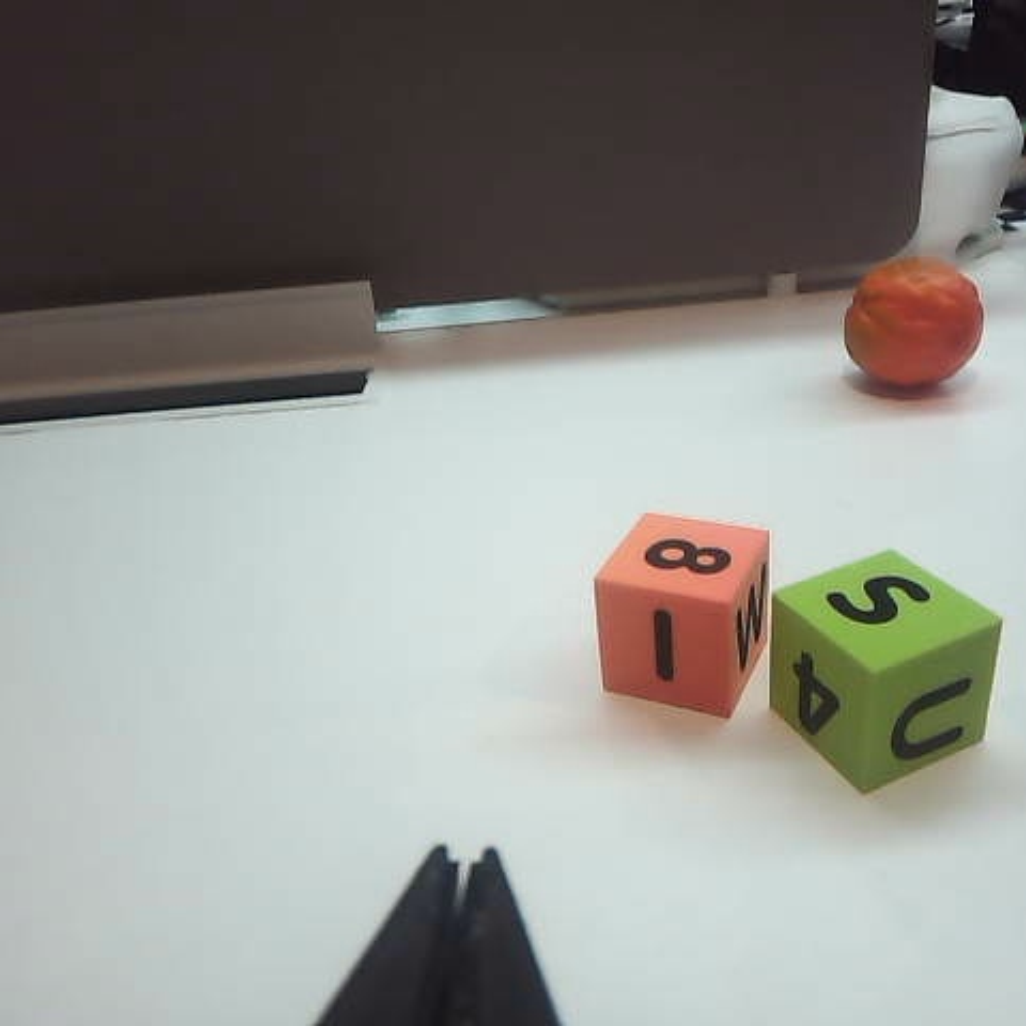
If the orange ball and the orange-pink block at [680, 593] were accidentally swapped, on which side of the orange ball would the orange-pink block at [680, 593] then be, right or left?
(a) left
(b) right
(b) right
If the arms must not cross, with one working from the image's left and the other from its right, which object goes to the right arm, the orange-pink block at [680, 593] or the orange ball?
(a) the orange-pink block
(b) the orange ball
(b) the orange ball
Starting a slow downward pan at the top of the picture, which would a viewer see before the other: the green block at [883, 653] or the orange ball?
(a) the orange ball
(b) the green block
(a) the orange ball
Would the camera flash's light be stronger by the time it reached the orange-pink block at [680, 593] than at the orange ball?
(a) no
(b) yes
(b) yes
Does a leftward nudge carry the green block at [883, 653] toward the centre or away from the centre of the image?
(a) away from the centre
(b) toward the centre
(b) toward the centre
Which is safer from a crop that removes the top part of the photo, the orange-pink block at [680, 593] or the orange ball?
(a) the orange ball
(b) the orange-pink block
(b) the orange-pink block
